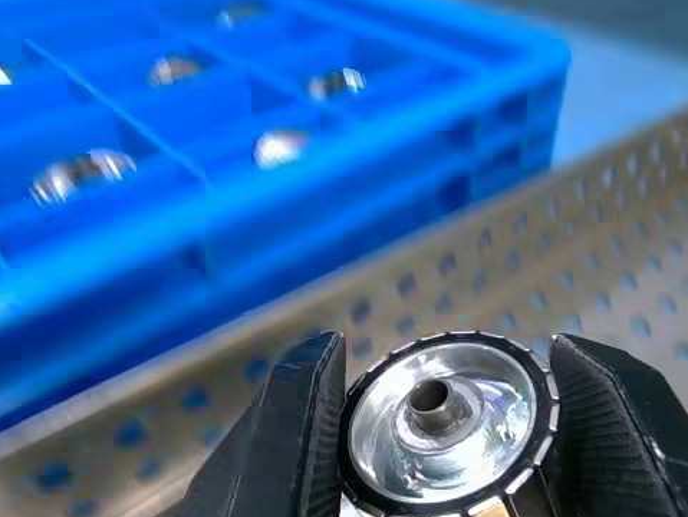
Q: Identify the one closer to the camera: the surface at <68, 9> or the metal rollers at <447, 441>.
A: The metal rollers at <447, 441>
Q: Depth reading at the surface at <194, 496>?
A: Roughly 6.1 centimetres
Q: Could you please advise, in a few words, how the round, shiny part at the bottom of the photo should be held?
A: Firmly, by its outer rim
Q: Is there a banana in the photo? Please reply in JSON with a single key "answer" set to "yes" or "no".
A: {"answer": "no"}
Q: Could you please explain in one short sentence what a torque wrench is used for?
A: A torque wrench is used to tighten bolts or nuts to a set torque.
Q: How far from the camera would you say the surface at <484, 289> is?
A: Roughly 17.6 centimetres
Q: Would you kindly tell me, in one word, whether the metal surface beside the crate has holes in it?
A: Yes
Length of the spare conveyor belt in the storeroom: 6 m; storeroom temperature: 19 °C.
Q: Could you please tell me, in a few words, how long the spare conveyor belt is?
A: 6 m long
